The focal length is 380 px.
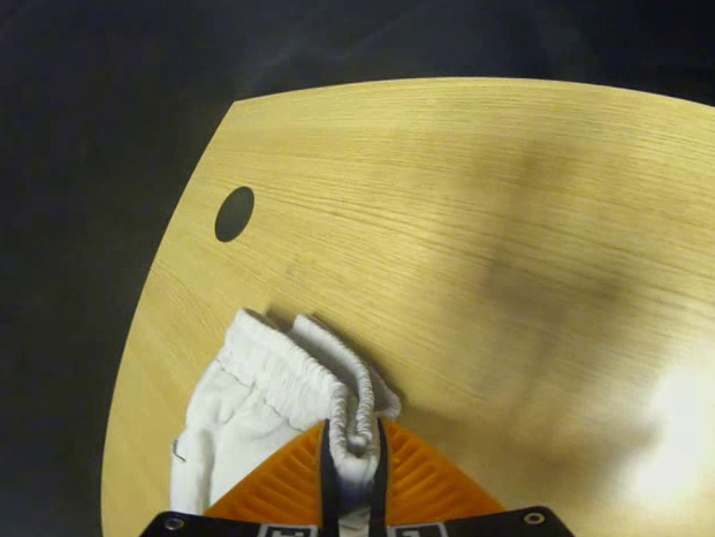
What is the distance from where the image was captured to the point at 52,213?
0.267 m

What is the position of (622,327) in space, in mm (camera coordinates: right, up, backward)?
(108, -27, -120)

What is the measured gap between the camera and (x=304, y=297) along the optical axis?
237 millimetres

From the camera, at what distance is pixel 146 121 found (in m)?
0.322

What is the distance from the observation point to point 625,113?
142 mm

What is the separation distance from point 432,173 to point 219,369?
194mm

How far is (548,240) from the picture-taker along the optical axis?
5.93 inches

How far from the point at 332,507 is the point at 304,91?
388 millimetres

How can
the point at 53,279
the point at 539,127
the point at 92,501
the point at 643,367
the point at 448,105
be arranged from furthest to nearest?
1. the point at 92,501
2. the point at 53,279
3. the point at 448,105
4. the point at 539,127
5. the point at 643,367

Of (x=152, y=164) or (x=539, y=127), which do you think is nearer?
(x=539, y=127)

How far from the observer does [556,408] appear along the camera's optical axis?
0.129 m

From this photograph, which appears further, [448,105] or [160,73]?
[160,73]

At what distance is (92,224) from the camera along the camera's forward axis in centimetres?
31.2

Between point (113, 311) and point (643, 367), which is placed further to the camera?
point (113, 311)

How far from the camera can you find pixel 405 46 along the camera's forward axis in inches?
17.16

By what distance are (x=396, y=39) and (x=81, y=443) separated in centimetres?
77.6

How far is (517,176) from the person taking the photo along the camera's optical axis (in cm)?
17.0

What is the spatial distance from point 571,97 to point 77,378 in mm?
560

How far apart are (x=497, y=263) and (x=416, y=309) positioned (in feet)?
0.165

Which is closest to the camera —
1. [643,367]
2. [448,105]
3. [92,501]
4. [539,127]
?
[643,367]

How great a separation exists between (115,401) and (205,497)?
0.284 m

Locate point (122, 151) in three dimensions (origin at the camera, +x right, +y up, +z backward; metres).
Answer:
(-0.246, 0.140, -0.312)

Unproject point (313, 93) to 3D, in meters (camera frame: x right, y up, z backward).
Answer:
(-0.042, 0.195, -0.324)
